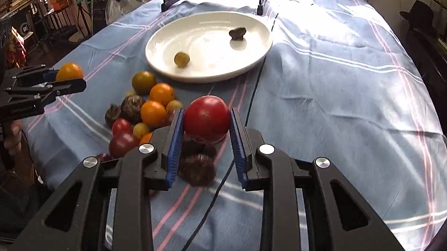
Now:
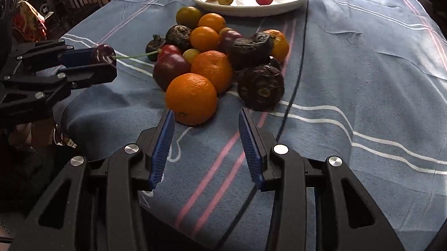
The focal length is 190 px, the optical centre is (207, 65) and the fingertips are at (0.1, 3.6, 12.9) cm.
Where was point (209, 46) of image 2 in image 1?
[156, 122]
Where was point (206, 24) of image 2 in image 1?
[156, 96]
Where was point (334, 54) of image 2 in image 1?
[279, 125]
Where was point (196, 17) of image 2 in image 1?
[149, 84]
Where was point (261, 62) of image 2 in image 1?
[194, 152]
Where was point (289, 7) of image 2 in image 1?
[240, 72]
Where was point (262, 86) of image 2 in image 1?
[193, 173]
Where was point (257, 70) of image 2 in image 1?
[188, 160]
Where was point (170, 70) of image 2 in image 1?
[122, 148]
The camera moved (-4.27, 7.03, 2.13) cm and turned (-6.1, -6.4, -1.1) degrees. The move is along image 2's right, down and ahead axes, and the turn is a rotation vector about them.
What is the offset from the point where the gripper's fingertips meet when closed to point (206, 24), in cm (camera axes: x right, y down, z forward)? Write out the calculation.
In image 1: (156, 96)
Lens distortion: small
With the camera's turn undone = (156, 96) rotated by (6.1, 6.4, 1.1) degrees = (178, 74)
Parallax in y = 74 - 24 = 50 px
Pixels from centre = 74 - 65 = 9 px
Depth = (focal length · move down - pixels from centre · move ahead) / parallax = (190 · 7.03 - 9 · 2.13) / 50 = (1335.7 - 19.17) / 50 = 1316.53 / 50 = 26.3 cm
Right of the camera ≈ -0.1 cm
Down from the camera ≈ -5.9 cm
From the fingertips = (right, down, depth) - fingertips = (-0.1, -5.9, 26.3) - (0.1, 3.6, 12.9) = (-0.2, -9.5, 13.4) cm
Is that point where the fingertips would close? no
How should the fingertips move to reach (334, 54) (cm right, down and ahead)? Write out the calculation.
In image 1: (279, 125)
Lens distortion: too large to triangulate
Estimated depth ≈ 19.6 cm
Right of the camera ≈ 15.7 cm
Down from the camera ≈ -1.4 cm
From the fingertips = (right, down, depth) - fingertips = (15.7, -1.4, 19.6) - (0.1, 3.6, 12.9) = (15.6, -5.0, 6.7) cm
Is that point where the fingertips would close? no
